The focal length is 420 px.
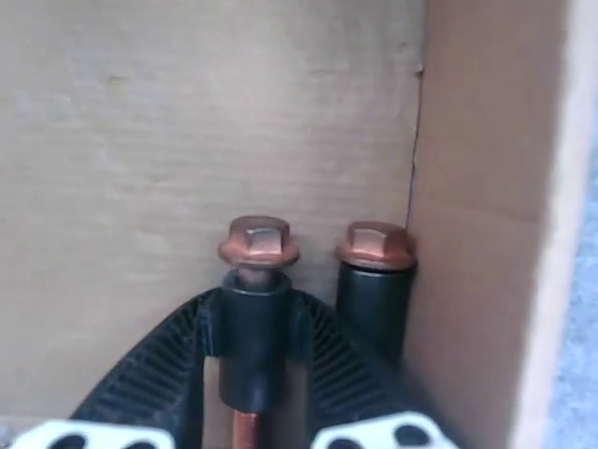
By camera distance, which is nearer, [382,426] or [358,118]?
[382,426]

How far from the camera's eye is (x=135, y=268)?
0.139 m

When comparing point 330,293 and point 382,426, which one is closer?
point 382,426

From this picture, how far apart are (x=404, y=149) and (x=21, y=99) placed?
12.1cm

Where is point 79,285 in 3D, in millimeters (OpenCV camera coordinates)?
(-75, 20, 141)

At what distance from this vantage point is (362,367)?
95 millimetres

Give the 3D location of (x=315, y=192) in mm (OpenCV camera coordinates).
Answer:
(3, -10, 134)

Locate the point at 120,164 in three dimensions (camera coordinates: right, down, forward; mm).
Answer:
(-59, -19, 134)

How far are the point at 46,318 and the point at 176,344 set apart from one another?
71 millimetres

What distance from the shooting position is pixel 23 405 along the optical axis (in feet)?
0.482

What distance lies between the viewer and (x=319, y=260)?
0.139 meters

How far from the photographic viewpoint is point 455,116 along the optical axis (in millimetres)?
104

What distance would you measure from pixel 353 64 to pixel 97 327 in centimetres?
11.9

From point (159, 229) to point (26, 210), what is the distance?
0.143 feet

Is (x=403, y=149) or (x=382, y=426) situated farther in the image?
(x=403, y=149)

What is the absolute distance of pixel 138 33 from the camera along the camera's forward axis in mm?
128

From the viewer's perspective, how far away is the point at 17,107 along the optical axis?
133 mm

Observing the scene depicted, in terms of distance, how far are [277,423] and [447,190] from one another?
0.293ft

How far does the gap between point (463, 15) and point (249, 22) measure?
0.200ft

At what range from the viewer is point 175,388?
0.288 ft

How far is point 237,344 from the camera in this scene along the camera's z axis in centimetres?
11.6
